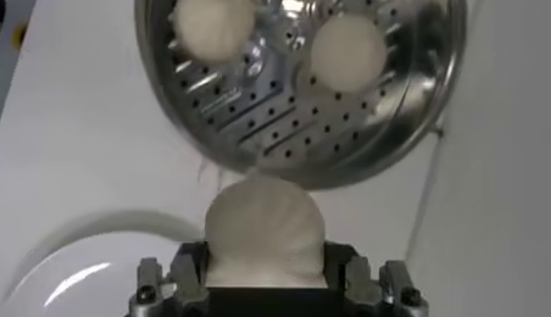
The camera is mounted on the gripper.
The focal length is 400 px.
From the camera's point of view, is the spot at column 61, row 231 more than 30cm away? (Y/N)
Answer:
Y.
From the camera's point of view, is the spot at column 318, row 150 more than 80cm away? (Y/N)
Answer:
N.
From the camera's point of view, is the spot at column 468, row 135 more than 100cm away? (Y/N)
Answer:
N.
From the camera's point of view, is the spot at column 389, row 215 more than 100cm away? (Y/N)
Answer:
N.
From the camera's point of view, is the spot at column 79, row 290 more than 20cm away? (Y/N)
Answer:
Y.
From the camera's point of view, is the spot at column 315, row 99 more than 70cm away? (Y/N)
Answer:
N.
